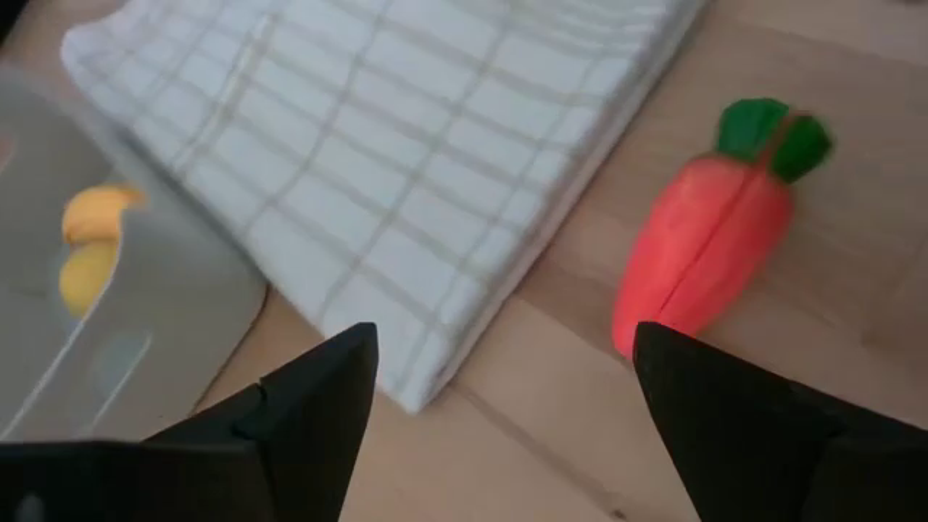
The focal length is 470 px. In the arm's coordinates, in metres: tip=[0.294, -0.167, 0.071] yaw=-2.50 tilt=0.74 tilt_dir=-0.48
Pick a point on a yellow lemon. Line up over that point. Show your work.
Yellow lemon: pixel (81, 280)
Spot straight below the gripper: (571, 373)
Offset right in the image ≈ -0.240 m
Offset up in the image ≈ 0.051 m
Image right, in the arm's axes = (cos(yaw), sin(yaw)) = (cos(-2.50), sin(-2.50)) = (-0.801, -0.598)
Image up, in the arm's axes = (-sin(yaw), cos(yaw)) = (0.598, -0.801)
Move = offset right * image right + offset up * image up = -0.240 * (-0.801, -0.598) + 0.051 * (0.598, -0.801) = (0.223, 0.103) m
Target = tip + move = (0.294, -0.167) + (0.223, 0.103) = (0.517, -0.064) m
Distance to move = sqrt(0.223^2 + 0.103^2) = 0.246 m
Already lined up (within 0.02 m)? 0.246 >= 0.02, so no
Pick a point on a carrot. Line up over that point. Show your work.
Carrot: pixel (714, 231)
Spot straight below the gripper: (571, 373)
Offset right in the image ≈ 0.051 m
Offset up in the image ≈ 0.036 m
Image right, in the arm's axes = (cos(yaw), sin(yaw)) = (cos(-2.50), sin(-2.50)) = (-0.801, -0.598)
Image up, in the arm's axes = (-sin(yaw), cos(yaw)) = (0.598, -0.801)
Move = offset right * image right + offset up * image up = 0.051 * (-0.801, -0.598) + 0.036 * (0.598, -0.801) = (-0.019, -0.059) m
Target = tip + move = (0.294, -0.167) + (-0.019, -0.059) = (0.275, -0.226) m
Distance to move = sqrt((-0.019)^2 + (-0.059)^2) = 0.062 m
Already lined up (within 0.02 m)? 0.062 >= 0.02, so no
